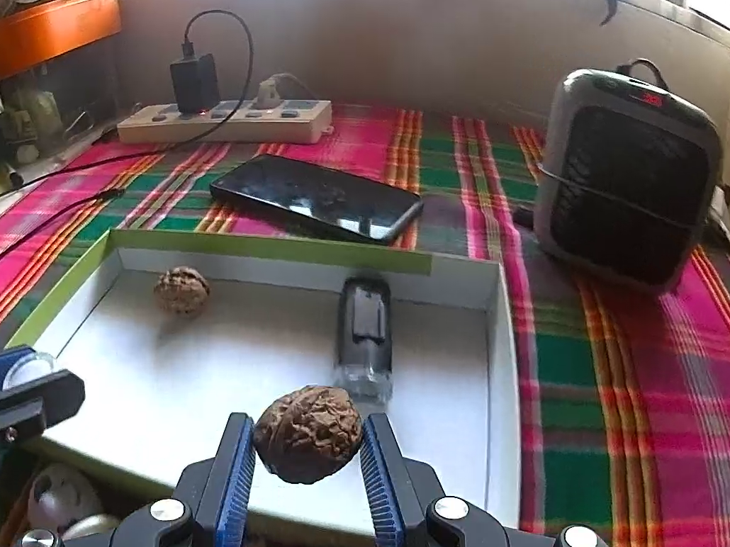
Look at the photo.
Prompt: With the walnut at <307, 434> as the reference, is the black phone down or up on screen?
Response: up

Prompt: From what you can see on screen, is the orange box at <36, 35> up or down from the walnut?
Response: up

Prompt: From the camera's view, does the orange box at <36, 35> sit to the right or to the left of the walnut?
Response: left

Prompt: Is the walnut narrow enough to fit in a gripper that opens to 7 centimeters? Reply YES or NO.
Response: YES

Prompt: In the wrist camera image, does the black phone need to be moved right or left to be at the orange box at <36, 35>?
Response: left

